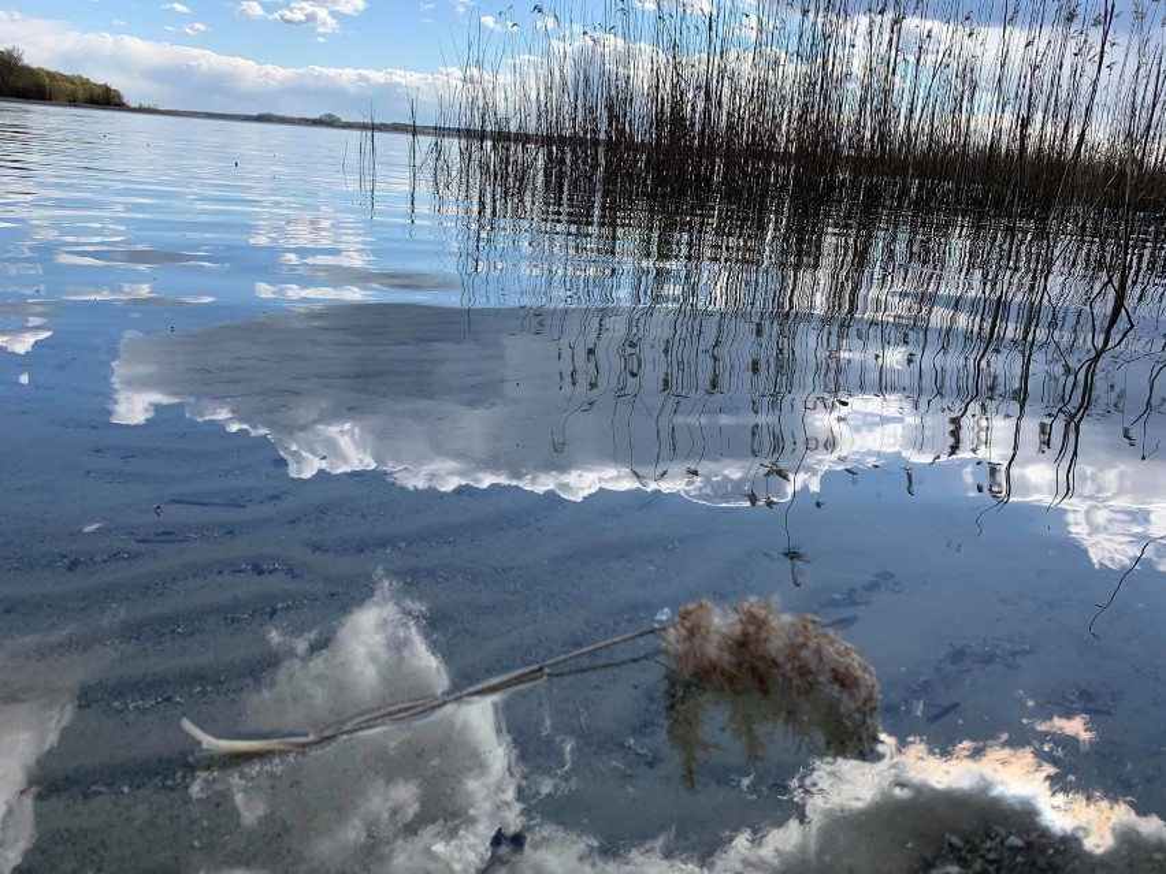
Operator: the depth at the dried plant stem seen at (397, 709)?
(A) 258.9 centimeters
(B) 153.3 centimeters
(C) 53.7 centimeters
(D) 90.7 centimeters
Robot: D
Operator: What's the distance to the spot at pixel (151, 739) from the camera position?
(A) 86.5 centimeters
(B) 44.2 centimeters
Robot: A
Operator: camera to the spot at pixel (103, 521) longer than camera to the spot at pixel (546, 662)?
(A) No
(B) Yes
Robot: B
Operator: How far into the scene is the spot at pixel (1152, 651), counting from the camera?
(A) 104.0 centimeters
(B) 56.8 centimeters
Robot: A
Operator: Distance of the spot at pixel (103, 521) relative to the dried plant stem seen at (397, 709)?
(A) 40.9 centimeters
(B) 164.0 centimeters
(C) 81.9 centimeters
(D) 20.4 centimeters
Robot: A
